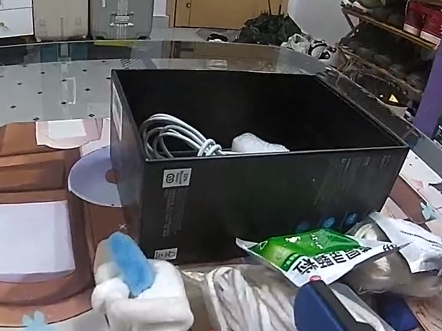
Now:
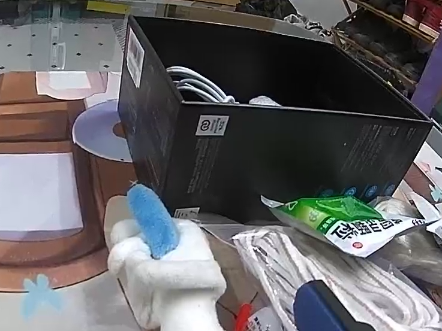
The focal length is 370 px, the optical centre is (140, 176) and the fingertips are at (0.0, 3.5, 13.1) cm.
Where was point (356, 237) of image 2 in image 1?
[315, 271]
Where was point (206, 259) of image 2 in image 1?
[175, 296]
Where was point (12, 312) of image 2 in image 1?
out of view
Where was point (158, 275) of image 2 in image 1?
[128, 311]
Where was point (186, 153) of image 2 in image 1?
[156, 203]
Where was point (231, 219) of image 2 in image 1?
[206, 259]
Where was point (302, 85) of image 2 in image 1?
[285, 119]
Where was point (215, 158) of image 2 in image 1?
[184, 206]
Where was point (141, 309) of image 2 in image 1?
out of view
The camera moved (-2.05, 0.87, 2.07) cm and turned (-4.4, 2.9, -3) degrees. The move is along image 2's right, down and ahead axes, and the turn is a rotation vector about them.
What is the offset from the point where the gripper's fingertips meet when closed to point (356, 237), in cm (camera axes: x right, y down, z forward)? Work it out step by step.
Match in image 1: (315, 271)
Lens distortion: too large to triangulate
Depth by eye ≈ 13.5 cm
Right of the camera ≈ 9.1 cm
Down from the camera ≈ 2.6 cm
Offset = (right, down, depth) - fingertips = (9.1, 2.6, 13.5) - (0.0, 3.5, 13.1) = (9.1, -0.9, 0.4) cm
Between the fingers? no
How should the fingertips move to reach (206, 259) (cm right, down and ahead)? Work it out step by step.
Match in image 1: (175, 296)
Lens distortion: small
Corrected for the turn = (175, 296) rotated by (4.4, -2.9, 3) degrees = (150, 266)
Shift in x = 150 - 206 = -56 px
Pixels from centre = 150 - 140 = 10 px
Depth = (focal length * move right - pixels from centre * move ahead) / shift = (370 * (-2.05) - 10 * 2.07) / (-56) = (-758.5 - 20.7) / (-56) = -779.2 / (-56) = 13.9 cm
Right of the camera = (x - centre x) * depth / focal length = (206 - 140) * 13.9 / 370 = 2.5 cm
Down from the camera = (y - centre y) * depth / focal length = (259 - 176) * 13.9 / 370 = 3.1 cm
Offset = (right, down, depth) - fingertips = (2.5, 3.1, 13.9) - (0.0, 3.5, 13.1) = (2.5, -0.4, 0.8) cm
Between the fingers? maybe
